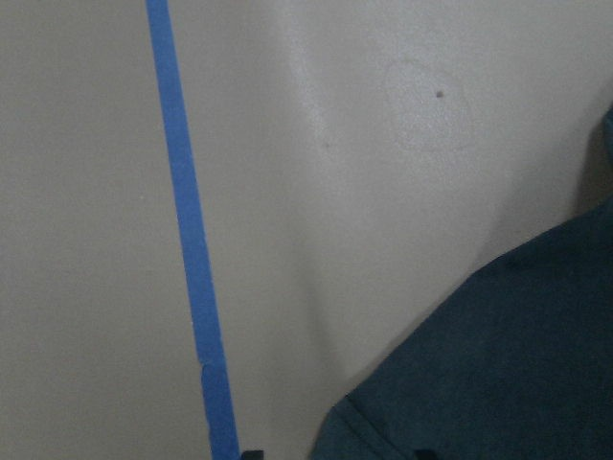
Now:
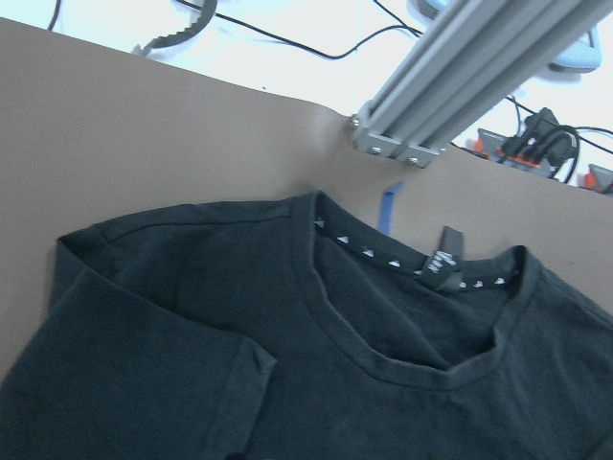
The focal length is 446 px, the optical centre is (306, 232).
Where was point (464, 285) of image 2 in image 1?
out of view
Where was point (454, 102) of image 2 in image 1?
out of view
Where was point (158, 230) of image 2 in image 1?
out of view
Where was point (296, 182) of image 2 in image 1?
out of view
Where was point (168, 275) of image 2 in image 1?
out of view
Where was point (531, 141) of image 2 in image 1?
out of view
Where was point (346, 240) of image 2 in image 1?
out of view
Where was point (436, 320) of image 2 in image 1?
out of view
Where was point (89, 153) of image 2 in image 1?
[552, 18]
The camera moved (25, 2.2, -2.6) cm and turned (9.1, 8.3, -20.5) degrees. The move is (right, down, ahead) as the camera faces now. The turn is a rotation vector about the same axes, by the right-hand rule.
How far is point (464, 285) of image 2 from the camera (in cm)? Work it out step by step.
In image 1: out of view, so can't triangulate
Depth: about 33.7 cm
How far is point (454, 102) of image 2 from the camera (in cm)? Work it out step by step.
In image 1: out of view, so can't triangulate
Depth: about 28.4 cm
